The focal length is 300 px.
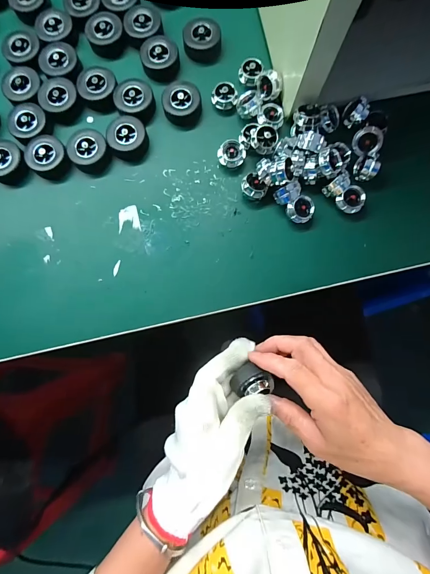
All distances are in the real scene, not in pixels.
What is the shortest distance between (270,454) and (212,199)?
29.5 cm

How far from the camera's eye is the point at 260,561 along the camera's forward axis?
20.4 centimetres

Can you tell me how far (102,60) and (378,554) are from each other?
507 mm

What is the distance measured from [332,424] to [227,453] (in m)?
0.09

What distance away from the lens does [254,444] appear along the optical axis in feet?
1.23

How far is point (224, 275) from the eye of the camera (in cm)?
28.3

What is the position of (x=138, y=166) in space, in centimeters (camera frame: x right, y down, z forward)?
(-7.6, -12.0, 29.9)

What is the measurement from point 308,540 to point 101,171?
35.8cm

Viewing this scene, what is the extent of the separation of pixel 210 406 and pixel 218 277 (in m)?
0.11

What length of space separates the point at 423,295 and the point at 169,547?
2.547ft

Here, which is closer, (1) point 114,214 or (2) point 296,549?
(2) point 296,549

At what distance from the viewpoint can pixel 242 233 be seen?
0.29m

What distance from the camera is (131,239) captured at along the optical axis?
28.6 cm

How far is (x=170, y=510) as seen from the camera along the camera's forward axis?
0.819ft

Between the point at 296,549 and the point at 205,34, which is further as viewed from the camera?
the point at 205,34

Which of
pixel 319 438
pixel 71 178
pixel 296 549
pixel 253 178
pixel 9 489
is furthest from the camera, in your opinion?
pixel 9 489

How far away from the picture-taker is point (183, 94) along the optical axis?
0.958ft

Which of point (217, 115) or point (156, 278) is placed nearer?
point (156, 278)

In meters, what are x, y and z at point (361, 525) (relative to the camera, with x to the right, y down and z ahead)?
(0.132, 0.215, 0.269)

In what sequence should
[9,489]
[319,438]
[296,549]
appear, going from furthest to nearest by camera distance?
1. [9,489]
2. [319,438]
3. [296,549]

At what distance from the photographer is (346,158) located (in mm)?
282

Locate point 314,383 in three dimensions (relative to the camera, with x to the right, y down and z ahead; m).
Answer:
(0.078, 0.076, 0.235)

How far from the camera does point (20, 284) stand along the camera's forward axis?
28.7cm
